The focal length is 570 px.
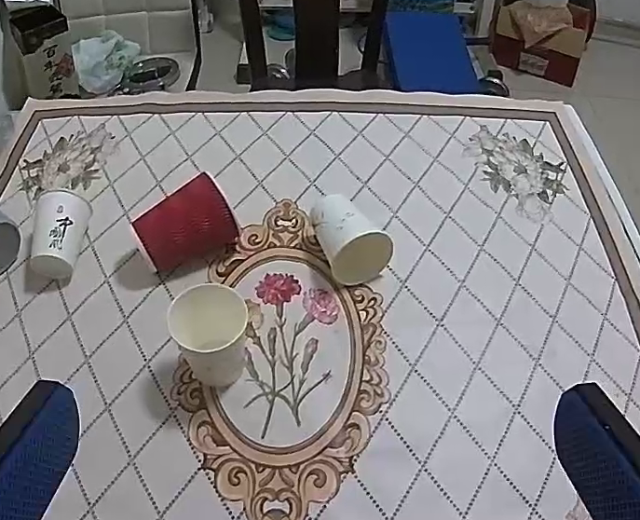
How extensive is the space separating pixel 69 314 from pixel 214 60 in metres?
1.84

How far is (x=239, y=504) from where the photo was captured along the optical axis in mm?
477

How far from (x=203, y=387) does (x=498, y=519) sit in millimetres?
309

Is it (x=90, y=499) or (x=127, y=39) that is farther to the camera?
(x=127, y=39)

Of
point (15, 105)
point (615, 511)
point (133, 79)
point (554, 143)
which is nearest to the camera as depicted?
point (615, 511)

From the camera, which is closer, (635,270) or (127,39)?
(635,270)

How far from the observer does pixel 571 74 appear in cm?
215.4

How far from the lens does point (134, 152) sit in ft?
2.53

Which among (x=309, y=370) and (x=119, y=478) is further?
(x=309, y=370)

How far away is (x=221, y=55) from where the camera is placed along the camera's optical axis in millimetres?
2234

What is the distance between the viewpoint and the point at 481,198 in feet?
2.38

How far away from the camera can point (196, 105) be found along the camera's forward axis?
840mm

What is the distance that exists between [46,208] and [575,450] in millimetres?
637

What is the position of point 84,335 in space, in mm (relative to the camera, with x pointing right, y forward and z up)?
(-255, 584, -84)

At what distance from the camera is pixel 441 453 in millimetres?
510

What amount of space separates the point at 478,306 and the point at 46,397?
563mm

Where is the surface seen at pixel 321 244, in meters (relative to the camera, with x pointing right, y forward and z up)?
(0.002, 0.629, 0.017)

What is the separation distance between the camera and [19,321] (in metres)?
0.59

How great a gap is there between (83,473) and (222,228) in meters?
0.30

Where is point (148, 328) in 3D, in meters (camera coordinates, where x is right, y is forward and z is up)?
(-0.182, 0.592, -0.074)

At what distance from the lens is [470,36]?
7.427ft

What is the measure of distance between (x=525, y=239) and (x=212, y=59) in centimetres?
186.6

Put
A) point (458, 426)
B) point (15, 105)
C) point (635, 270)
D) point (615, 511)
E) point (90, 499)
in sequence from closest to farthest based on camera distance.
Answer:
point (615, 511) < point (90, 499) < point (458, 426) < point (635, 270) < point (15, 105)
